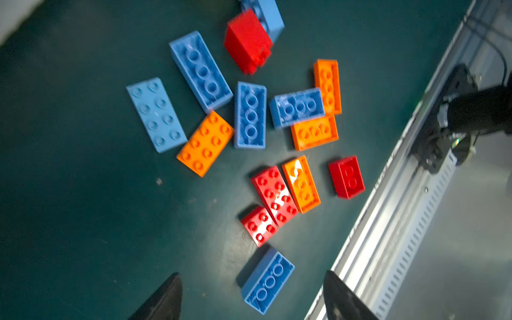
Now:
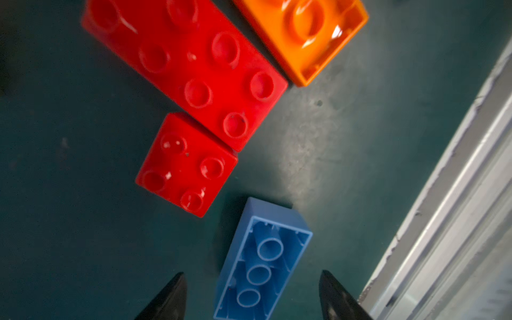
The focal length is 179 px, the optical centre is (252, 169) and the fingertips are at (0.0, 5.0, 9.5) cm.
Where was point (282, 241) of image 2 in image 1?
[283, 267]
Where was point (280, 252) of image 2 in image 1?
[281, 272]
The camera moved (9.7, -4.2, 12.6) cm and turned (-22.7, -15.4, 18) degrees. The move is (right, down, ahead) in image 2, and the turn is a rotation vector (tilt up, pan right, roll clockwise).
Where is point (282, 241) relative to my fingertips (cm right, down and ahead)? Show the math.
Same point in image 1: (283, 267)
Lens distortion: small, but non-square pixels can throw off triangulation
Depth ≈ 9.9 cm
Right of the camera ≈ 1.6 cm
Down from the camera ≈ 3.7 cm
From the fingertips = (right, down, depth) − fingertips = (1.6, 3.7, 9.9) − (0.0, 5.0, 9.5) = (1.6, -1.3, 0.4) cm
Would the fingertips close on that exact spot? maybe
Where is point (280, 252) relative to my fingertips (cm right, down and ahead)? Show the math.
Same point in image 1: (281, 272)
Lens distortion: small, but non-square pixels can throw off triangulation
Depth ≈ 9.0 cm
Right of the camera ≈ 1.4 cm
Down from the camera ≈ 3.9 cm
From the fingertips = (right, down, depth) − fingertips = (1.4, 3.9, 9.0) − (0.0, 5.0, 9.5) = (1.4, -1.1, -0.5) cm
Would the fingertips close on that exact spot? maybe
